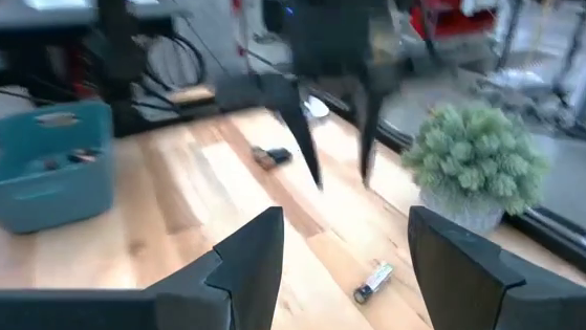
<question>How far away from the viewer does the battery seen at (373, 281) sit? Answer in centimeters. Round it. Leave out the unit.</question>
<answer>32</answer>
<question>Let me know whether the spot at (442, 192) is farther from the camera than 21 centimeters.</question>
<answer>yes</answer>
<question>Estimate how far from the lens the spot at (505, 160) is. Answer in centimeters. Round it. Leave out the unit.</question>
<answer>31</answer>
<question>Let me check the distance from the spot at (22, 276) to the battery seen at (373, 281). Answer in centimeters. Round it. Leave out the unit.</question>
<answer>35</answer>
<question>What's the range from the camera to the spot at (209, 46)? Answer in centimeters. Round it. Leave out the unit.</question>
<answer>227</answer>
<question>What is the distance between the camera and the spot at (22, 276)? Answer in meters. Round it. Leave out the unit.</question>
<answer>0.36</answer>
